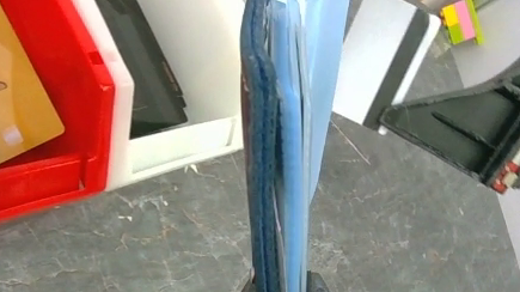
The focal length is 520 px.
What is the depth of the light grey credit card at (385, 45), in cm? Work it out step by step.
Physical size ≈ 8.6 cm
Edges: (351, 120), (407, 1)
Apparent size = √((407 - 351)² + (120 - 1)²) = 132 px
Distance from the camera = focal length × physical size / apparent size = 520 × 8.6 / 132 = 33.9 cm
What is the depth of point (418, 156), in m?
0.664
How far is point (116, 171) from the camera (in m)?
0.295
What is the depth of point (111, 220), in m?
0.327
